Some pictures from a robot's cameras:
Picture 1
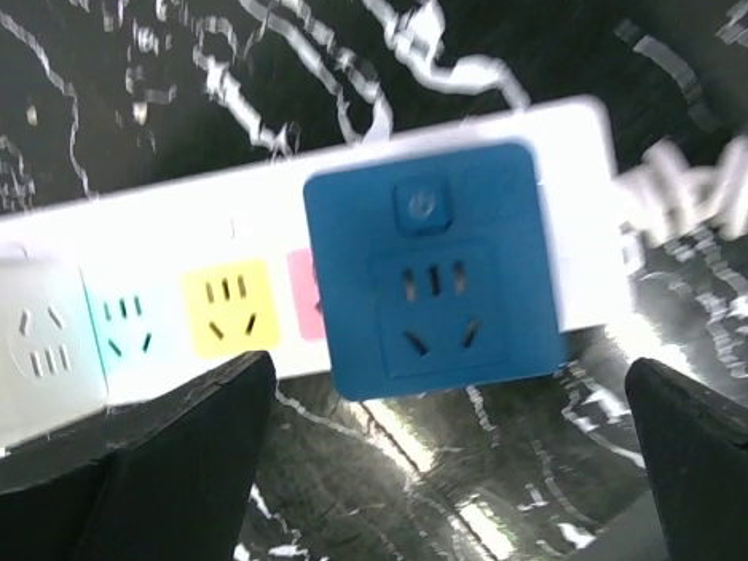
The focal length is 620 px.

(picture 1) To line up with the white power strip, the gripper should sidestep left.
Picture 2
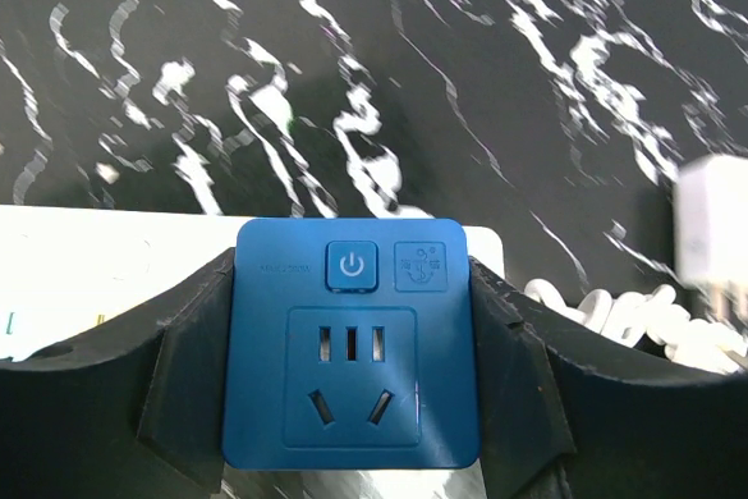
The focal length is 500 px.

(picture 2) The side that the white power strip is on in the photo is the left.
